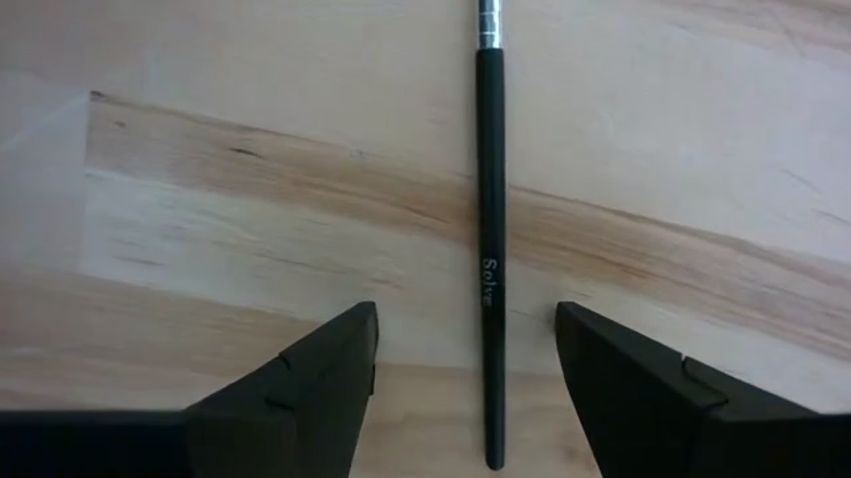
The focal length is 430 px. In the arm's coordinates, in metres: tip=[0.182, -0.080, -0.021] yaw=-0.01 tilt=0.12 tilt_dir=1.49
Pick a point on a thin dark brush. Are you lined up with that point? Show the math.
Thin dark brush: at (491, 239)
Spot straight below the gripper: (468, 312)
Offset right in the image ≈ 0.006 m
Offset up in the image ≈ 0.020 m
Image right, in the arm's axes = (cos(yaw), sin(yaw)) = (cos(-0.01), sin(-0.01)) = (1.000, -0.010)
Image up, in the arm's axes = (-sin(yaw), cos(yaw)) = (0.010, 1.000)
Move = offset right × image right + offset up × image up = 0.006 × (1.000, -0.010) + 0.020 × (0.010, 1.000) = (0.006, 0.020) m
Target = tip + move = (0.182, -0.080) + (0.006, 0.020) = (0.188, -0.060) m
Distance to move = √(0.006² + 0.020²) = 0.021 m
Lined up (within 0.02 m)? 0.021 ≥ 0.02, so no
